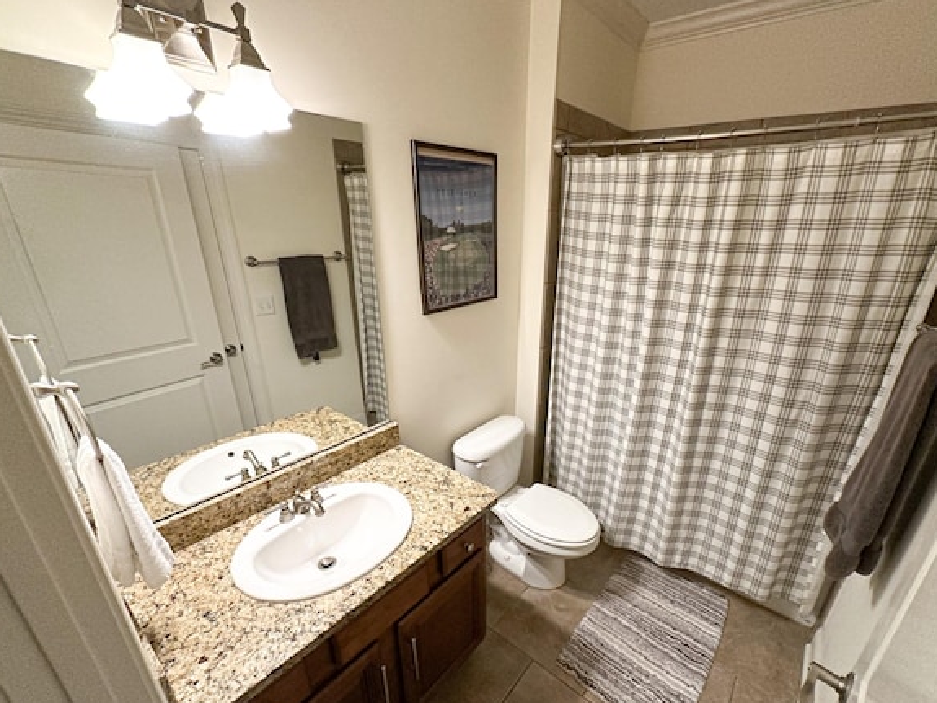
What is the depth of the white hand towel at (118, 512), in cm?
73.2
